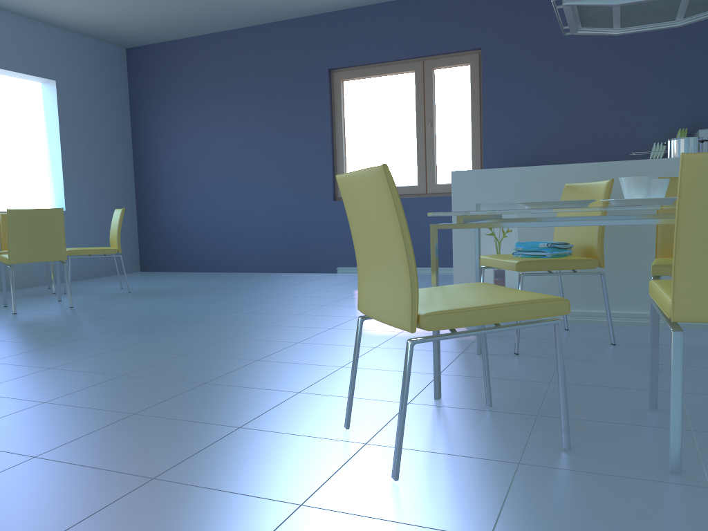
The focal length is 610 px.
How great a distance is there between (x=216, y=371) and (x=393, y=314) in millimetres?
1202

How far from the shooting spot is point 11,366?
2585 millimetres

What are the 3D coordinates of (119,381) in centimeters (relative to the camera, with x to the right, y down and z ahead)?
(-88, 43, 229)

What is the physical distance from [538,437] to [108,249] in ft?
13.8

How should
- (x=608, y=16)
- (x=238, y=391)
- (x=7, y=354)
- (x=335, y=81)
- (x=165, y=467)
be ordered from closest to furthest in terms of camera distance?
1. (x=165, y=467)
2. (x=238, y=391)
3. (x=7, y=354)
4. (x=608, y=16)
5. (x=335, y=81)

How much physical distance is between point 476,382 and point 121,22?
5.40 m

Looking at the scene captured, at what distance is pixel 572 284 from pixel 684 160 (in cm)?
188

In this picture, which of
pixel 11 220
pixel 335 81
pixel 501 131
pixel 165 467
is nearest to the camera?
pixel 165 467

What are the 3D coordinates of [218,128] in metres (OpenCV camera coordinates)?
(-1.42, -1.44, 6.44)

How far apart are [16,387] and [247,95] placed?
180 inches

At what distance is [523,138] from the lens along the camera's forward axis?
17.2ft

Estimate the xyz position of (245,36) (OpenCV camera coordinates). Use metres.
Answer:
(-1.10, -2.32, 6.21)

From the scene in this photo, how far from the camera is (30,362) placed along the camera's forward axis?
2.65 m

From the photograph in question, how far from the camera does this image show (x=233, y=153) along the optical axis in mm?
6402

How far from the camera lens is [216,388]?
7.07 ft

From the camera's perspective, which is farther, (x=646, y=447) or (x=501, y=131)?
(x=501, y=131)

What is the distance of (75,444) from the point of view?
1.66 meters

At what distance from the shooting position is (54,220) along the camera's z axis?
4.21 metres

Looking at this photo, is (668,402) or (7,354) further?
(7,354)

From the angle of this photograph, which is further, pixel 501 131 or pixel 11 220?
pixel 501 131

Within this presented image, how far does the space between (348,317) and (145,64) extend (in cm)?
466

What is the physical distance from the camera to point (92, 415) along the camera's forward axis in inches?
74.9

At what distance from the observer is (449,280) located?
5151 millimetres
